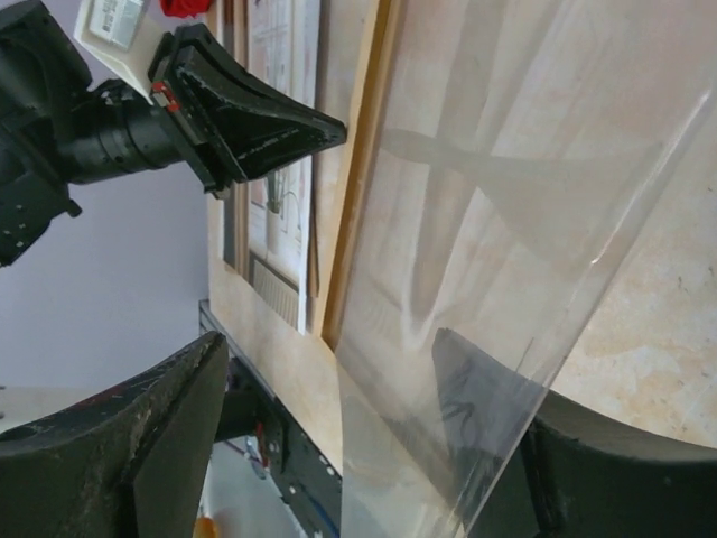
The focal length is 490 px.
Range to the surface at x=288, y=150?
1. 74 centimeters 2. 158 centimeters 3. 35 centimeters
3.
So how far away from us is the surface at x=461, y=188 in this picture?
1. 29 centimeters 2. 49 centimeters
1.
For this image, determine the depth of the surface at x=496, y=226.
1. 116 centimeters 2. 241 centimeters 3. 27 centimeters 4. 56 centimeters
3.
What's the z-distance of the surface at x=15, y=38 from the camera?
1. 7 centimeters 2. 28 centimeters 3. 55 centimeters 4. 14 centimeters
2.
What is the distance between the camera and the surface at x=337, y=426?
1. 80 centimeters 2. 26 centimeters 3. 46 centimeters 4. 141 centimeters
3.
What's the depth of the surface at x=589, y=127 in this frame?
1. 10 centimeters 2. 22 centimeters
2.
